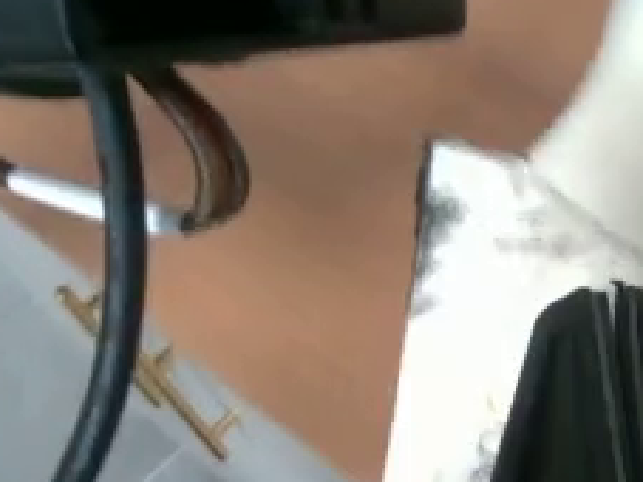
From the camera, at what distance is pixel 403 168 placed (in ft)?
1.978

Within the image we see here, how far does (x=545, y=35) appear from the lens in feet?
2.166

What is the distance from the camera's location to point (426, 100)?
25.38 inches

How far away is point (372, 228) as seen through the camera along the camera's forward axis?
0.575 m

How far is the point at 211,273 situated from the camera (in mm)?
587

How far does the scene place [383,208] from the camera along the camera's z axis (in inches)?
22.98
